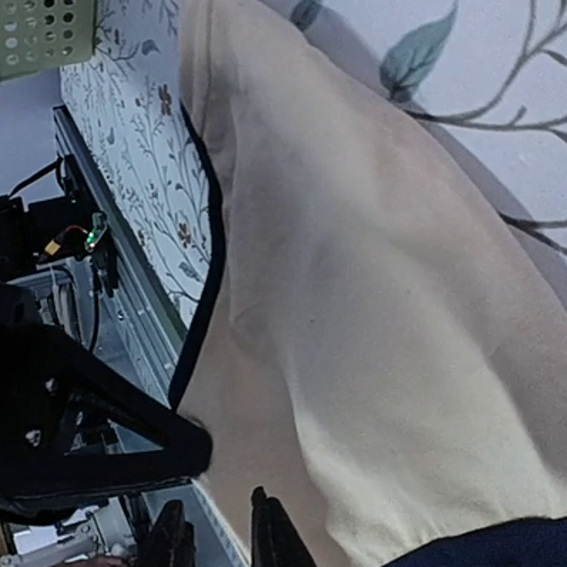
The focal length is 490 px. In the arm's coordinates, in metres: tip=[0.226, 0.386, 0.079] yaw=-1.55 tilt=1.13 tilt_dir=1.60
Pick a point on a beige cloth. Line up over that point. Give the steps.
Beige cloth: pixel (398, 378)
Going straight down, the gripper lands at: (431, 416)
Error right in the picture ≈ -0.015 m
Error up in the picture ≈ 0.004 m
Picture right, in the arm's axes = (cos(yaw), sin(yaw)) = (cos(-1.55), sin(-1.55)) = (0.021, -1.000)
Picture up, in the arm's axes = (-sin(yaw), cos(yaw)) = (1.000, 0.021)
Move = error right · picture right + error up · picture up = -0.015 · (0.021, -1.000) + 0.004 · (1.000, 0.021) = (0.004, 0.015) m
Target = tip + move = (0.226, 0.386) + (0.004, 0.015) = (0.230, 0.401) m
Distance to move = √(0.004² + 0.015²) = 0.016 m
Lined up already (within 0.02 m)? 0.016 < 0.02, so yes
